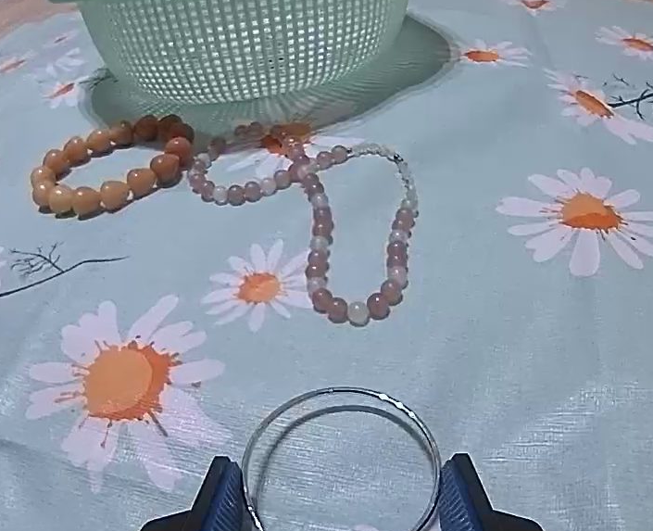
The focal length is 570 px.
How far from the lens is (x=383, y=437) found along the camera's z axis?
13.1 cm

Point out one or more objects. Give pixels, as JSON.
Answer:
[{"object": "thin silver hoop bangle", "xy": [340, 476]}]

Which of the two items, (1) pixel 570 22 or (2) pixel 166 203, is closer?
(2) pixel 166 203

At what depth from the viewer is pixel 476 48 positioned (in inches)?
12.20

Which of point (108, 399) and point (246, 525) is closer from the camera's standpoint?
point (246, 525)

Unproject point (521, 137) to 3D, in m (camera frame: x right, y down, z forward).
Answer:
(0.082, -0.055, 0.228)

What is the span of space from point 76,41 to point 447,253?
0.405 metres

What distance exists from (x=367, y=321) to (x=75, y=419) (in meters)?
0.087

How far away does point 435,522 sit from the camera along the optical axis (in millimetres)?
113

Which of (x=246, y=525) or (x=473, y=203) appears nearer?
(x=246, y=525)

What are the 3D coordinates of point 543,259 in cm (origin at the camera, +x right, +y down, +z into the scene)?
(6.8, -0.3, 17.1)

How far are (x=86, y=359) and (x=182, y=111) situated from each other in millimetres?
146

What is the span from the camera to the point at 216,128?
0.256m

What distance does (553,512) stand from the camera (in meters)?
0.110

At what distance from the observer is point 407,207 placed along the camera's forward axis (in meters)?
0.197

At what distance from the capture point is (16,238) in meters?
0.211

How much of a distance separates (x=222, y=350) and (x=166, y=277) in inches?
1.63

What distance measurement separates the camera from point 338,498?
0.120 metres
